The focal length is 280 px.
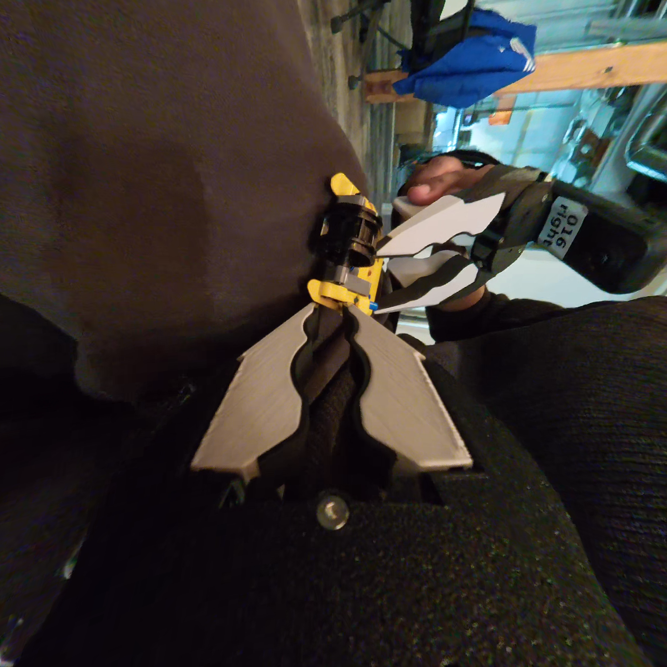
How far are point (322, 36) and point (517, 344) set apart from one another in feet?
6.295

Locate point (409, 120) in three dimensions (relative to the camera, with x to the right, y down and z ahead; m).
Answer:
(0.938, -2.618, 3.443)

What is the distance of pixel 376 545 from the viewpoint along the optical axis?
0.156 ft

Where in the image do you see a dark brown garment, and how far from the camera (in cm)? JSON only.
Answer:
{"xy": [163, 181], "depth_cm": 8.9}

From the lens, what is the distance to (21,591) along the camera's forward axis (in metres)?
0.066

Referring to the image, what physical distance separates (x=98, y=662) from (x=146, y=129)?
0.380ft

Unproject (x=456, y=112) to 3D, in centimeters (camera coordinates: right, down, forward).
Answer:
(191.7, -345.7, 436.8)

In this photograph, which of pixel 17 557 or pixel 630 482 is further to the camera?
pixel 630 482

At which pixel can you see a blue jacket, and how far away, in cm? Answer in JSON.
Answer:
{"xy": [465, 57], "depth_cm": 152.3}

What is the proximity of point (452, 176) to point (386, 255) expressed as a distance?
0.293 feet

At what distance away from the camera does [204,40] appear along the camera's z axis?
91mm

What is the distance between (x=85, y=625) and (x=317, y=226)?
0.152 m

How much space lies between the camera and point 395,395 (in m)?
0.082

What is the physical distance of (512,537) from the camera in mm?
52

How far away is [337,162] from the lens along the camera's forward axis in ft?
0.503

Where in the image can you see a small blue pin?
(373, 307)

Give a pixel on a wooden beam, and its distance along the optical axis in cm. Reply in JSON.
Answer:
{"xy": [585, 73], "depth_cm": 179.8}

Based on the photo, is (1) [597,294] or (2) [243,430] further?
(1) [597,294]

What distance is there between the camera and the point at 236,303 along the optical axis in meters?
0.122

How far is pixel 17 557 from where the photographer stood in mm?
68

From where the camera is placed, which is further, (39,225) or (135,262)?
(135,262)
